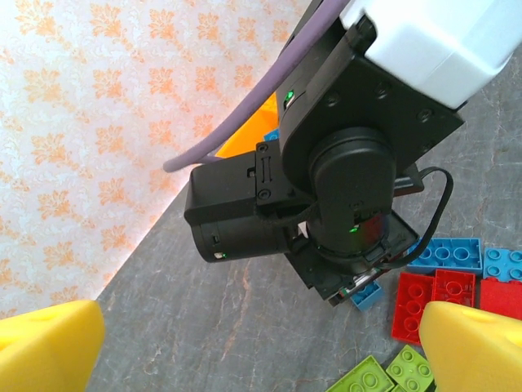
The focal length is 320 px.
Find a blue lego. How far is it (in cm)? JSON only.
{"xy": [449, 253], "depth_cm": 31.1}
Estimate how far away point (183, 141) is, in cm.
65.6
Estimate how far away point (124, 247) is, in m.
0.635
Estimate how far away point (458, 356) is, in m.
0.077
